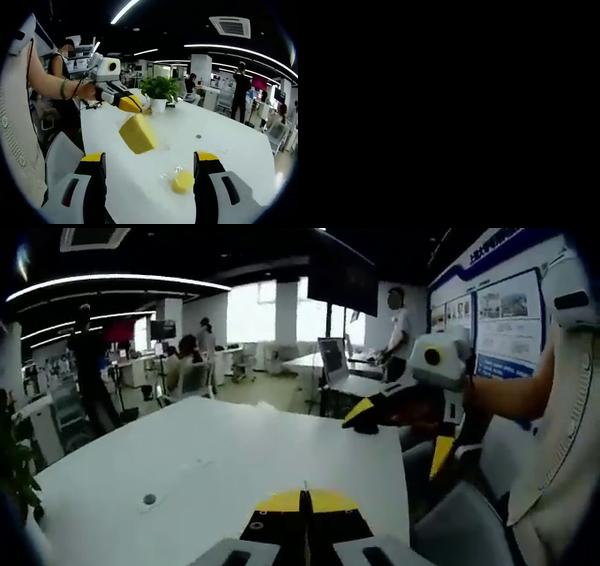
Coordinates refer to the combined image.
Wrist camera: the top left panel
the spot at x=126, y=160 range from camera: 38.3cm.
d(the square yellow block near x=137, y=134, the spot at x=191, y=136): 45.6cm.
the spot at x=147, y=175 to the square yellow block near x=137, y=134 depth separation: 10.0cm.
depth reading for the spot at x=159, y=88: 75.4cm.
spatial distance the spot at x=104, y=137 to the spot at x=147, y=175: 34.4cm.
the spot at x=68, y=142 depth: 29.7cm.
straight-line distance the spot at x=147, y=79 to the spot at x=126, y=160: 66.2cm.
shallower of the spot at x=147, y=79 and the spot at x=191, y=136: The spot at x=191, y=136.
